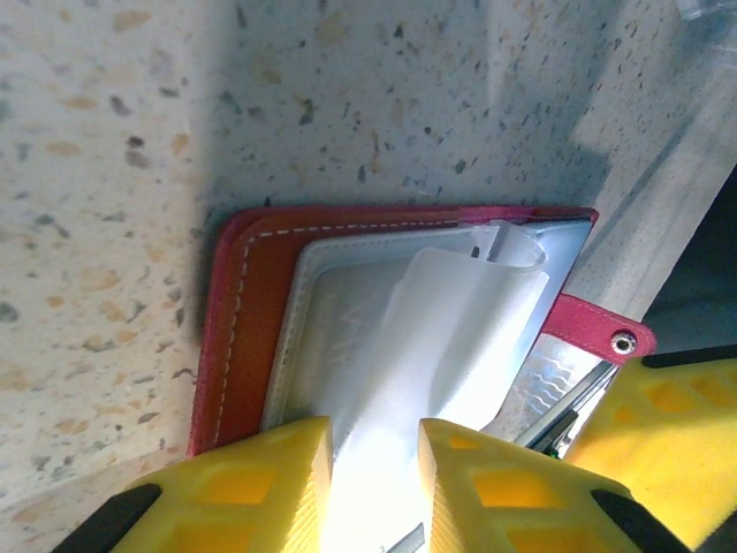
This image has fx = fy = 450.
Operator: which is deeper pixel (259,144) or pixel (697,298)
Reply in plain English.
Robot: Looks like pixel (697,298).
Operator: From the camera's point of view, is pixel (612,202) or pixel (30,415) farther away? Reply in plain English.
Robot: Pixel (612,202) sits farther back.
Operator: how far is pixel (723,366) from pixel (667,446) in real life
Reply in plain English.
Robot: approx 31 mm
